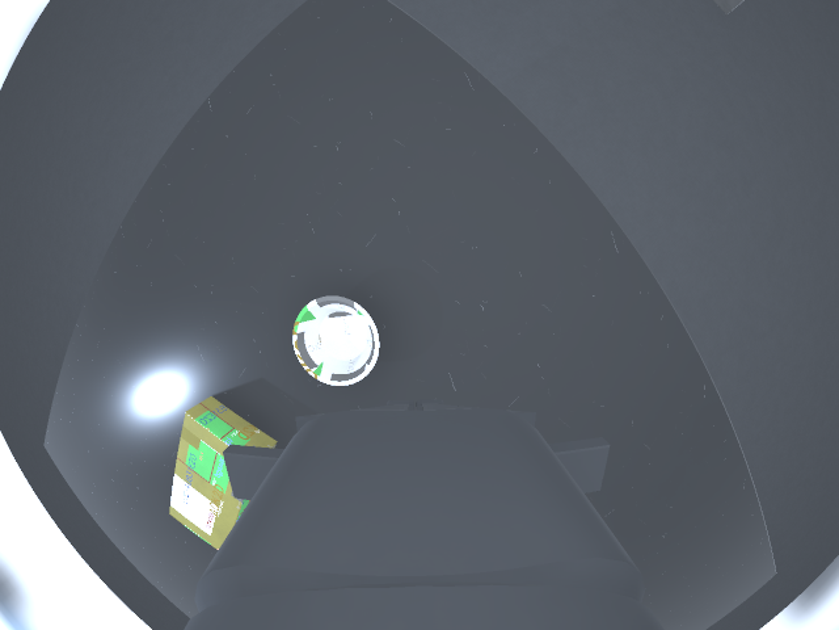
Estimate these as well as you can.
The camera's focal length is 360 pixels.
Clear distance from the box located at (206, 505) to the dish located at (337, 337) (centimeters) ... 9.9cm
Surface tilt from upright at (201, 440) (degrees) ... 90°
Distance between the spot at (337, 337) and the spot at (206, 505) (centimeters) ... 24.2cm
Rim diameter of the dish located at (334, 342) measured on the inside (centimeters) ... 6.5cm
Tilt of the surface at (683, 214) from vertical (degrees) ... 90°
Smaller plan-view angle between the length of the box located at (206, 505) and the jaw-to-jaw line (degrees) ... 61°
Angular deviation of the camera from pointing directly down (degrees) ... 11°
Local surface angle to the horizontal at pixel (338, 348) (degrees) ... 0°
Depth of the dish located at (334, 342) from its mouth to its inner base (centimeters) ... 2.0cm
